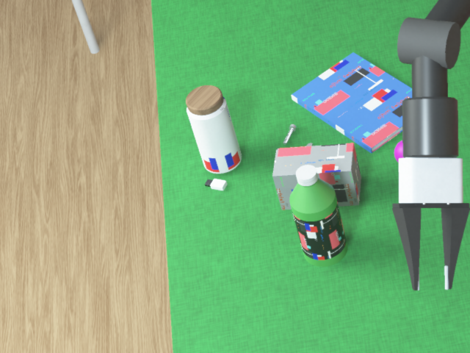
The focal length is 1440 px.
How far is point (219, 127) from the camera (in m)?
2.266
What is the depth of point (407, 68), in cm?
242.5
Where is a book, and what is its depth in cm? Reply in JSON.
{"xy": [357, 101], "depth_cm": 237.5}
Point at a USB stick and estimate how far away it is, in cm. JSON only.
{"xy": [216, 184], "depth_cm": 230.8}
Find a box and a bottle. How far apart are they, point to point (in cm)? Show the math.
Box: pixel (328, 166), depth ≈ 218.4 cm
Bottle: pixel (317, 218), depth ≈ 207.3 cm
Gap in the image plane ≈ 7.9 cm
Depth gap = 218.4 - 207.3 = 11.1 cm
Distance = √(gap in the image plane² + depth gap²) = √(7.9² + 11.1²) = 13.6 cm
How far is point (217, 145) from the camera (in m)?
2.286
